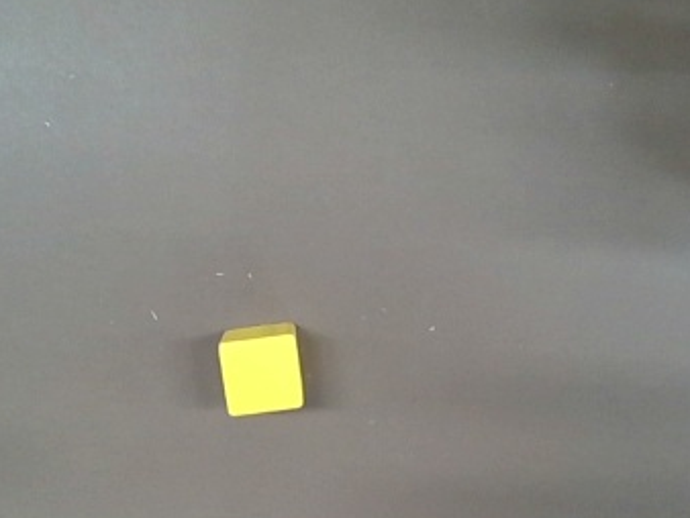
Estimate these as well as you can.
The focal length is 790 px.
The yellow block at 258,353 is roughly 4.8 cm across.
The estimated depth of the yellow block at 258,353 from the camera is 50.6 cm.
